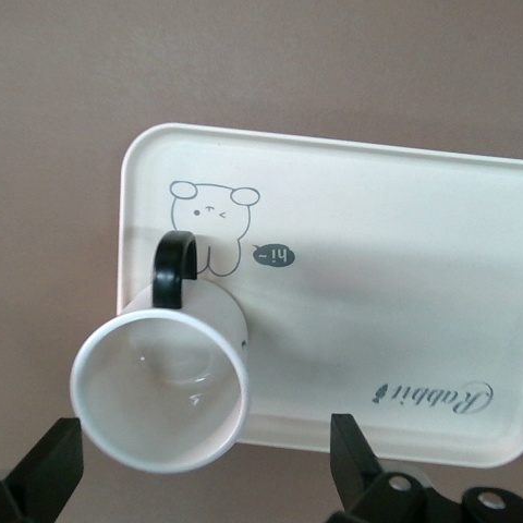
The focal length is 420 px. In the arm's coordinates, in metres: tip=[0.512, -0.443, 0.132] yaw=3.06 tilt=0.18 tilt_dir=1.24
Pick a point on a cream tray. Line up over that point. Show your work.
Cream tray: pixel (406, 283)
Going straight down, the gripper lands at: (229, 303)
Error right in the picture: about 0.123 m
Error up in the picture: about 0.013 m
Picture right, in the arm's axes = (cos(yaw), sin(yaw)) = (cos(3.06), sin(3.06)) = (-0.997, 0.082)
Picture up, in the arm's axes = (-sin(yaw), cos(yaw)) = (-0.082, -0.997)
Move = error right * picture right + error up * picture up = 0.123 * (-0.997, 0.082) + 0.013 * (-0.082, -0.997) = (-0.124, -0.003) m
Goal = tip + move = (0.512, -0.443) + (-0.124, -0.003) = (0.388, -0.446) m
Distance to move = sqrt((-0.124)^2 + (-0.003)^2) = 0.124 m
Already lined up (within 0.02 m)? 0.124 >= 0.02, so no
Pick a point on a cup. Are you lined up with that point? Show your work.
Cup: pixel (161, 404)
Going straight down, the gripper lands at: (229, 303)
Error right in the picture: about -0.044 m
Error up in the picture: about -0.057 m
Picture right, in the arm's axes = (cos(yaw), sin(yaw)) = (cos(3.06), sin(3.06)) = (-0.997, 0.082)
Picture up, in the arm's axes = (-sin(yaw), cos(yaw)) = (-0.082, -0.997)
Move = error right * picture right + error up * picture up = -0.044 * (-0.997, 0.082) + (-0.057) * (-0.082, -0.997) = (0.049, 0.053) m
Goal = tip + move = (0.512, -0.443) + (0.049, 0.053) = (0.561, -0.390) m
Distance to move = sqrt(0.049^2 + 0.053^2) = 0.072 m
Lined up (within 0.02 m)? 0.072 >= 0.02, so no
